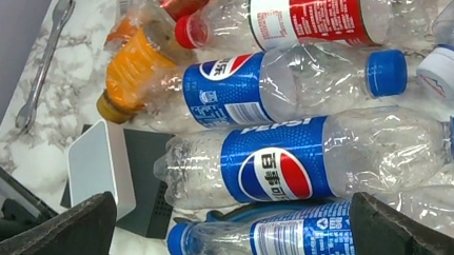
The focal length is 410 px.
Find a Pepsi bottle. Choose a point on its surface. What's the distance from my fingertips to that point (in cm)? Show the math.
Where the fingertips would meet: pixel (230, 202), depth ≈ 14.9 cm
Pepsi bottle: pixel (380, 150), depth ≈ 25.7 cm
Ahead = object depth − fingertip depth = 25.7 − 14.9 = 10.8 cm
Right of the fingertips ≈ 8.9 cm
Down from the fingertips ≈ -1.8 cm
Straight-line distance = √(ahead² + right² + down²) = √(10.8² + 8.9² + (-1.8)²) = 14.1 cm
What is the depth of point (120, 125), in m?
0.46
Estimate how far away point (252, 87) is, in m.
0.31
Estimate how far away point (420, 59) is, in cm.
29.7
